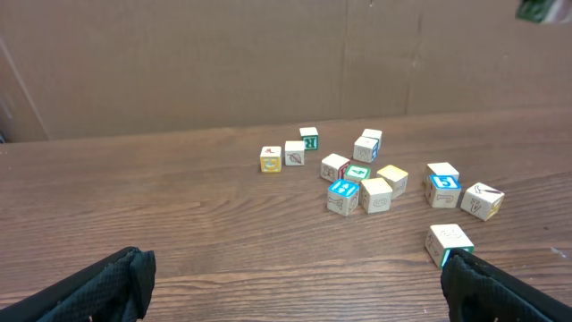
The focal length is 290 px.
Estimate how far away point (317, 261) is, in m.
0.30
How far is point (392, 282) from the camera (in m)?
0.28
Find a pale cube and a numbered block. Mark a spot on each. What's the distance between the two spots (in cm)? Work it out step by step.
Pale cube: at (376, 190), depth ≈ 35.5 cm
Numbered block: at (344, 189), depth ≈ 35.9 cm
Gap in the image plane ≈ 3.9 cm
Depth gap = 35.9 - 35.5 = 0.4 cm
Total distance = √(gap in the image plane² + depth gap²) = √(3.9² + 0.4²) = 3.9 cm
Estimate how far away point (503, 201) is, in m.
0.38
